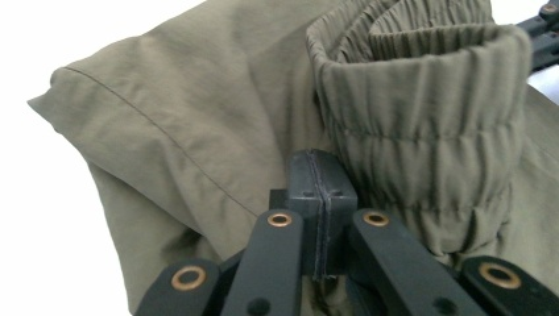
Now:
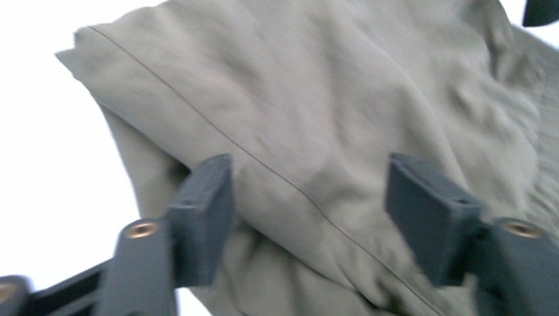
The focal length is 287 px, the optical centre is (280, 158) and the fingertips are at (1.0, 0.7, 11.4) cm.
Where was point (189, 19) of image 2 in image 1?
[175, 50]
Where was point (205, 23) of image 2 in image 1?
[192, 56]
